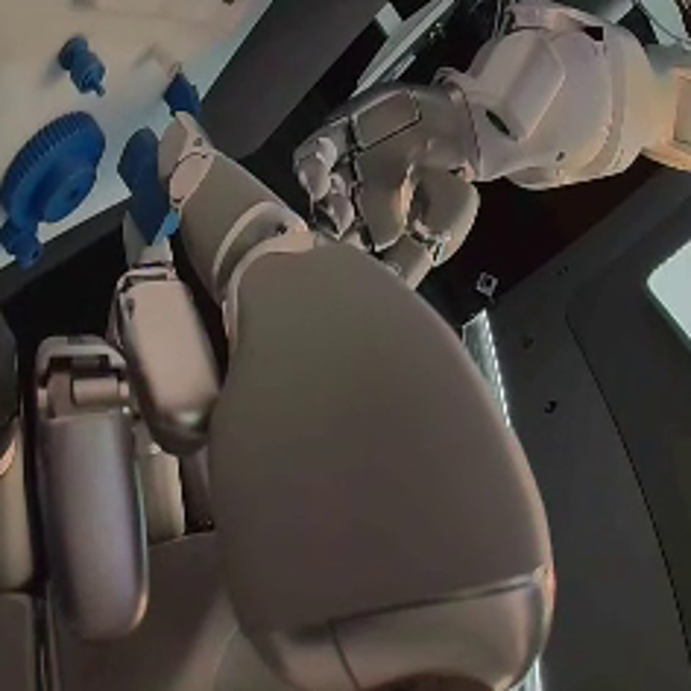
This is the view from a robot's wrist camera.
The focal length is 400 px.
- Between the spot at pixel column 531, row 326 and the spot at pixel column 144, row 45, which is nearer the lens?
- the spot at pixel column 144, row 45
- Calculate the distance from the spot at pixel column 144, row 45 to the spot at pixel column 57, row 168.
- about 0.06 m
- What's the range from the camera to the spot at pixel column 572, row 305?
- about 2.68 m
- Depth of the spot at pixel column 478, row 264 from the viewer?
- about 3.49 m
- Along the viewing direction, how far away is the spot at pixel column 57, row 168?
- about 0.14 m
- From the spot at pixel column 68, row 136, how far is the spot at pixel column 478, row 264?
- about 3.64 m
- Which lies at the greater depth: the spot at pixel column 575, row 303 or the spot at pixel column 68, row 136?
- the spot at pixel column 575, row 303
